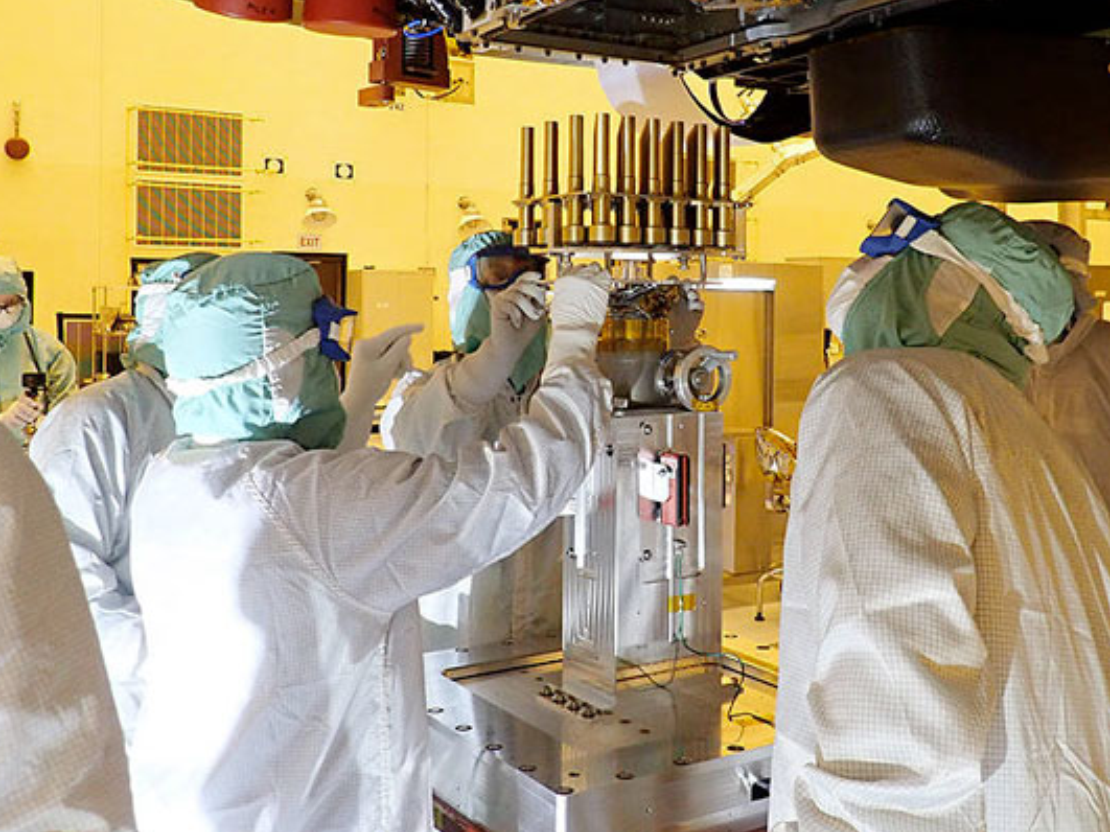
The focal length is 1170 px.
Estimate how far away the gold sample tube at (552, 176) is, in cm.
246.5
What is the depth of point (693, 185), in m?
2.418
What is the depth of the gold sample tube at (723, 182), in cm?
246.5
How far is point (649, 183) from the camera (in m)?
2.377
